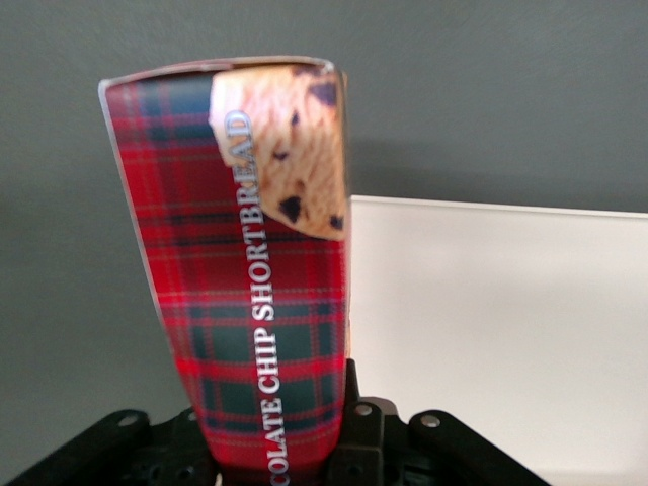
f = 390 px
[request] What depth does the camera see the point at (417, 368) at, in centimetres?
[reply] 31.7 centimeters
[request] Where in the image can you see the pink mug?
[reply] no pink mug visible
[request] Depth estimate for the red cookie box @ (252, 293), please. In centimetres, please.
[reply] 7.2 centimeters
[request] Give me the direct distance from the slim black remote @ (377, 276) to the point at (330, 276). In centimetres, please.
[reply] not in this picture
